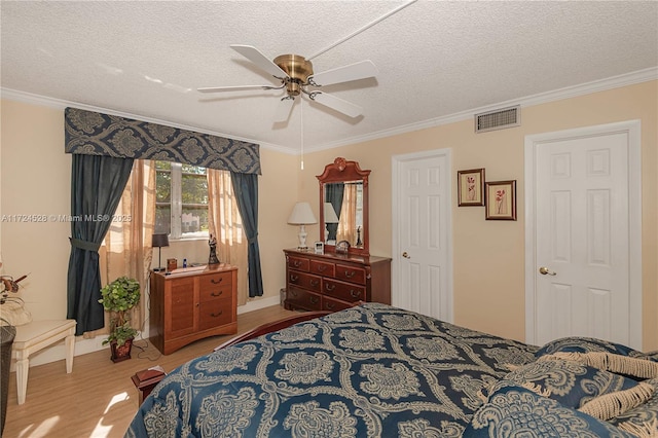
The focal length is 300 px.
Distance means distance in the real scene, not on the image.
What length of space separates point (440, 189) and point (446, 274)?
98 centimetres

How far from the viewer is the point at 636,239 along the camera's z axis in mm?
2385

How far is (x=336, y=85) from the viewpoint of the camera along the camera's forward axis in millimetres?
2551

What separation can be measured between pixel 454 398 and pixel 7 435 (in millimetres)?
2859

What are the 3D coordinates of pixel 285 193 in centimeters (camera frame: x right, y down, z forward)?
(-73, -42, 497)

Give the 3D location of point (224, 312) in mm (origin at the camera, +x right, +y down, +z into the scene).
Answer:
(-1258, 1121, 3592)

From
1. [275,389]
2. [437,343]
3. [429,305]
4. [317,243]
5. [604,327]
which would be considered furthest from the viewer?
[317,243]

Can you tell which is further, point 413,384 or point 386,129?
point 386,129

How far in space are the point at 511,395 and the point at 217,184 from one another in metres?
3.96

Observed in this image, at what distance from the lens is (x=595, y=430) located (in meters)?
0.69

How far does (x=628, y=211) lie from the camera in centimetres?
242

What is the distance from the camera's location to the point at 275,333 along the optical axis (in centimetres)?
178

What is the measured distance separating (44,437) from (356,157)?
3995mm

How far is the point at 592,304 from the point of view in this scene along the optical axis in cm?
260

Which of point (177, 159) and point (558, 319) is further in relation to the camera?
point (177, 159)

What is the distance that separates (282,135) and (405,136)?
1662mm

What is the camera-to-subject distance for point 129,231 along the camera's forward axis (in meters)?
3.38

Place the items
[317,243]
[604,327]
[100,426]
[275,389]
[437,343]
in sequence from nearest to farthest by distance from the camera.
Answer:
1. [275,389]
2. [437,343]
3. [100,426]
4. [604,327]
5. [317,243]

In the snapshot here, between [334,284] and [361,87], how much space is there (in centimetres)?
245

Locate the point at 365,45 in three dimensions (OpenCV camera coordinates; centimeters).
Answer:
(24, -112, 193)

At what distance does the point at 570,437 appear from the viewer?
68 cm

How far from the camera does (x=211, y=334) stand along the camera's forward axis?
11.4 feet

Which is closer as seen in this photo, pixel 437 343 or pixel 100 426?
pixel 437 343
